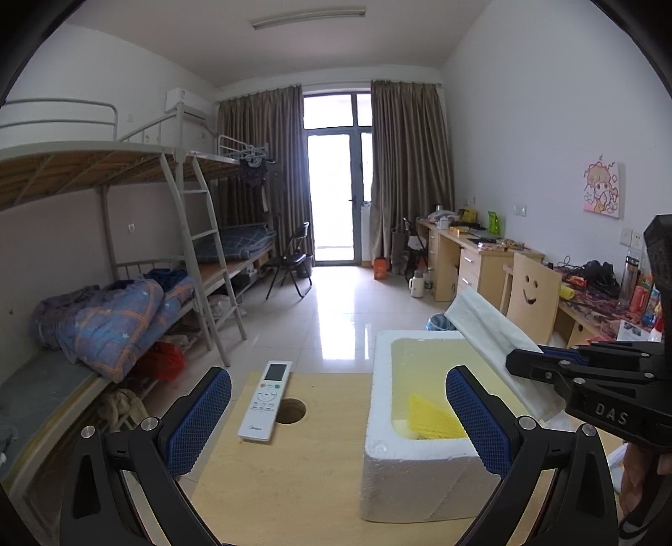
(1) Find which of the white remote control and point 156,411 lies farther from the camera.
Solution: point 156,411
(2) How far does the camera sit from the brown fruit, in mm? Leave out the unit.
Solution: Not found
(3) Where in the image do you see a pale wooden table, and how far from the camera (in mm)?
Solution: 294,471, 274 mm
